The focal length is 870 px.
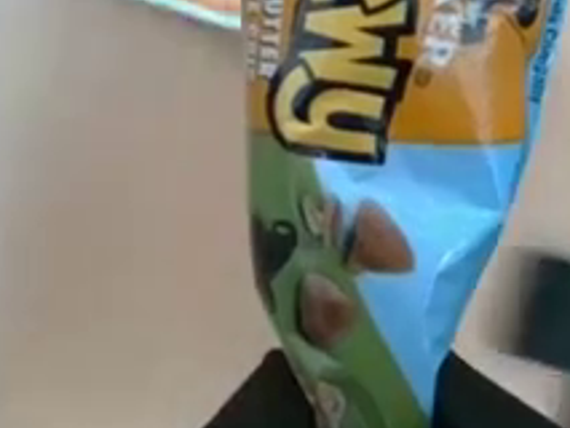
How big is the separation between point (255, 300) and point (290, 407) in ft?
0.398

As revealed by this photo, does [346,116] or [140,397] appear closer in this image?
[346,116]

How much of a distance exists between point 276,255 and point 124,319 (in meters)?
0.129

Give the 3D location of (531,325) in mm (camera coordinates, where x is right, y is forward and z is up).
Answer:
(60, 214, -27)

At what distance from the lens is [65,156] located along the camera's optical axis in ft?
0.648

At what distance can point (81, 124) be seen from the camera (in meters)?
0.197

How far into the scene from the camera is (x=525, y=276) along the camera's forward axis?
0.213 metres

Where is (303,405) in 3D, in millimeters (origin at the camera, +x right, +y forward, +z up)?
(2, 86, -19)

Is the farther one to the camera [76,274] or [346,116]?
[76,274]

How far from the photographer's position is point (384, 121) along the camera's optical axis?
0.077 m

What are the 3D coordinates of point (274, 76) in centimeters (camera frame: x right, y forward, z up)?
(-0.1, 7.9, 1.2)

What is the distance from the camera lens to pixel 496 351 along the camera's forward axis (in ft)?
0.704

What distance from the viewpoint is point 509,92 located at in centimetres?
7.8

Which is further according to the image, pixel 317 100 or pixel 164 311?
pixel 164 311

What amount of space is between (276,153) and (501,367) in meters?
0.152

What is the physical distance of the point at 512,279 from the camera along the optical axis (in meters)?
0.213

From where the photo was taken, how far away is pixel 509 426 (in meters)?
0.081

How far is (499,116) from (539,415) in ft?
0.096

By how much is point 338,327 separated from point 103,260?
0.427ft

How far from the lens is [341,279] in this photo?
0.262 ft
